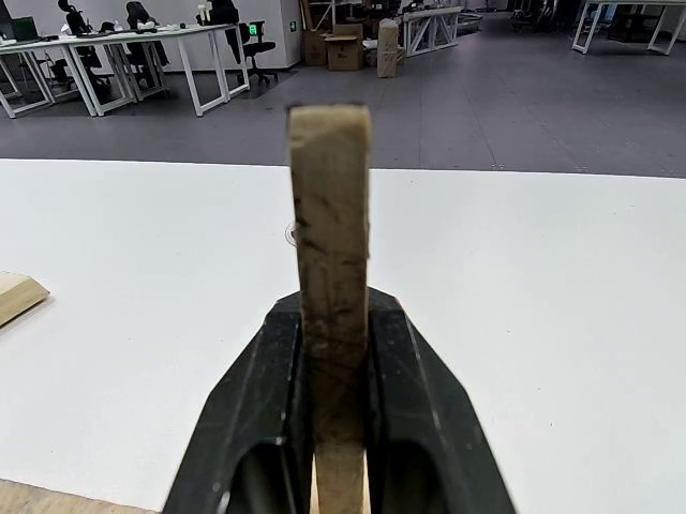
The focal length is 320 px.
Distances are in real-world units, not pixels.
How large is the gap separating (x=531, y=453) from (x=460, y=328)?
0.235 feet

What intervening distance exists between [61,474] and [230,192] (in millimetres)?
260

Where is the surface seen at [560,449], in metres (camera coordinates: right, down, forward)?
(0.098, 0.077, 0.145)

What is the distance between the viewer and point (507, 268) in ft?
0.772

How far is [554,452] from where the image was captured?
5.68 inches

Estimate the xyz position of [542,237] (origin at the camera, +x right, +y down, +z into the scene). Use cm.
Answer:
(16.2, -3.1, 26.1)

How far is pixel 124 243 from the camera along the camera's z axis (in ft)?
0.907

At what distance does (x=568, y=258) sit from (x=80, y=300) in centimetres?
34.8

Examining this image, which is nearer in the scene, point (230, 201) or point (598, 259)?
point (598, 259)

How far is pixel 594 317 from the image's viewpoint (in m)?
0.200

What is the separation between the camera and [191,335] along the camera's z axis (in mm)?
197

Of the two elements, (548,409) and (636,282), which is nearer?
(548,409)

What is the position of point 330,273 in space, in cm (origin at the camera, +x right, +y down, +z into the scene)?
(-0.2, -0.1, 6.0)

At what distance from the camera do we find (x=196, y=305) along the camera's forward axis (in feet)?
0.709

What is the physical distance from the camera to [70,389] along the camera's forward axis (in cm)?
17.6

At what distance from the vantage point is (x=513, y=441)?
148 mm

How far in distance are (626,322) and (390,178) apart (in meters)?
0.228

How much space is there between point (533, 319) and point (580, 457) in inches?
3.14

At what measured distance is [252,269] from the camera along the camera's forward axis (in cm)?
24.2

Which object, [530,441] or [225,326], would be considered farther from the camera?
[225,326]

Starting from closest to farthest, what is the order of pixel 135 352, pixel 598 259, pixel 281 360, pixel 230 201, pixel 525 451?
1. pixel 281 360
2. pixel 525 451
3. pixel 135 352
4. pixel 598 259
5. pixel 230 201

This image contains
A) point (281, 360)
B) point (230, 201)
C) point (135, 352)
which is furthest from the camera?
point (230, 201)
